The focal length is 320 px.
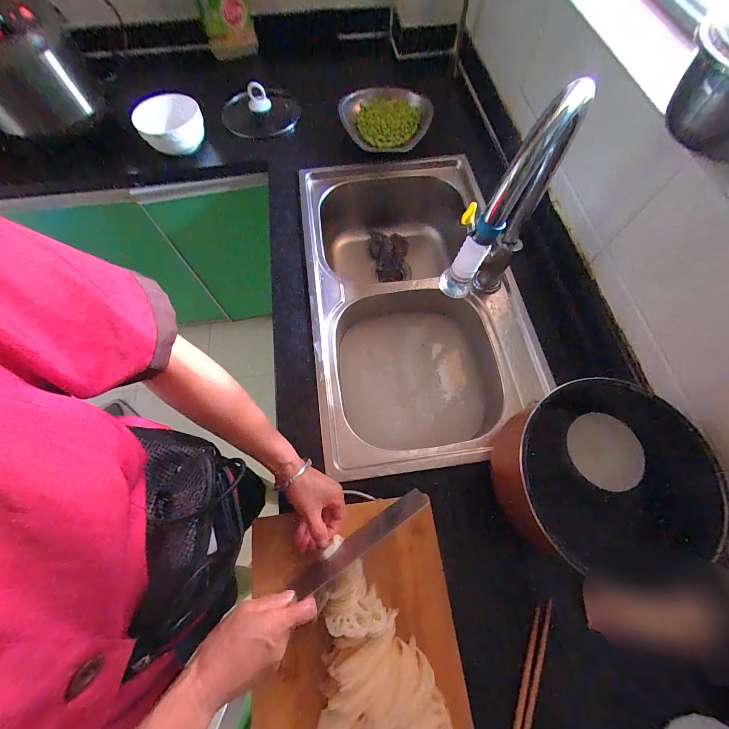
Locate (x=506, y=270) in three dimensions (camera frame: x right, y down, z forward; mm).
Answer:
(269, -178, 601)

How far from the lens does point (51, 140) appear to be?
2.251 feet

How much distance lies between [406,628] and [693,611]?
342 mm

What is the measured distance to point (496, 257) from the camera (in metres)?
0.57

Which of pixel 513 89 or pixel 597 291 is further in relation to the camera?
pixel 513 89

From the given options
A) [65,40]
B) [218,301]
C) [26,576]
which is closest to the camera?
[26,576]

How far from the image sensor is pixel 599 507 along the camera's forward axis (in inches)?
17.01

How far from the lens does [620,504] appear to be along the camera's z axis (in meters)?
0.42

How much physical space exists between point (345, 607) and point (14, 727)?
0.29 m

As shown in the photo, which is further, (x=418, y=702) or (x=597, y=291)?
(x=597, y=291)

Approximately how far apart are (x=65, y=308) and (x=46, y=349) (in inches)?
1.22

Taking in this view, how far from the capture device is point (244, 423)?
373mm

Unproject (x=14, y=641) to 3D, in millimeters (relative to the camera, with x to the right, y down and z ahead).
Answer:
(-178, 141, 160)

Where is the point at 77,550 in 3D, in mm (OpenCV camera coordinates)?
(-168, 108, 184)

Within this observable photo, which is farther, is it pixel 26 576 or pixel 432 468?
pixel 432 468

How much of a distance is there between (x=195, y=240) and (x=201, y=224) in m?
0.07

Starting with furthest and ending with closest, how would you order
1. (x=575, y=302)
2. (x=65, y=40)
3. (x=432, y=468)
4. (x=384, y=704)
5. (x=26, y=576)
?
(x=65, y=40), (x=575, y=302), (x=432, y=468), (x=384, y=704), (x=26, y=576)

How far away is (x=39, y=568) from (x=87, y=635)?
60mm

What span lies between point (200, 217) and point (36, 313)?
2.471 feet

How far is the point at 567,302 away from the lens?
0.57 metres

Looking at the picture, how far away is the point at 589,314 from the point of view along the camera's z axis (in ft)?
1.82

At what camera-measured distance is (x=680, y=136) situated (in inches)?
15.83

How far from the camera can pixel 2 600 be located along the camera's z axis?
158 mm
